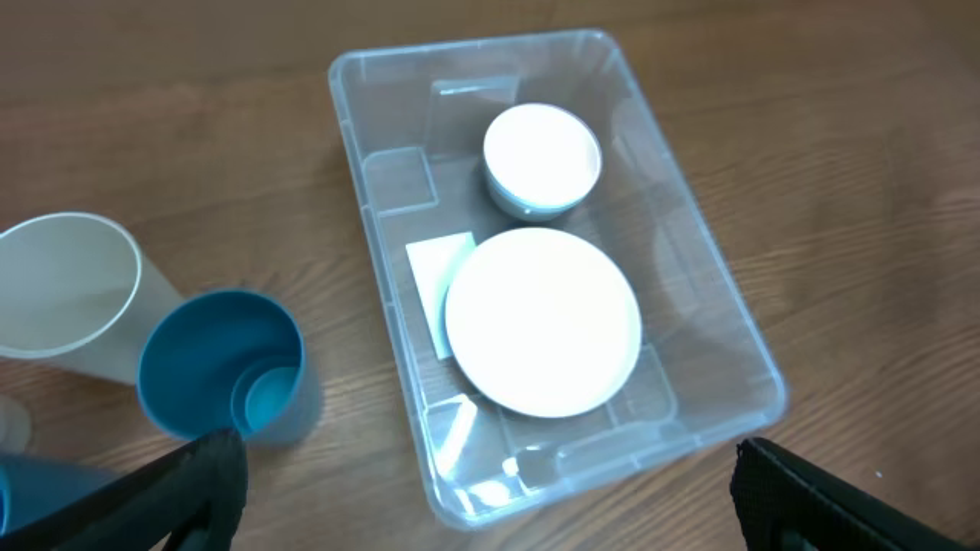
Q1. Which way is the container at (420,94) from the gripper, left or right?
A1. left

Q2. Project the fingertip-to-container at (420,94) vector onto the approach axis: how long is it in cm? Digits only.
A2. 43.4

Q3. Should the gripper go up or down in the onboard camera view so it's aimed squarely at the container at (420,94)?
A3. up

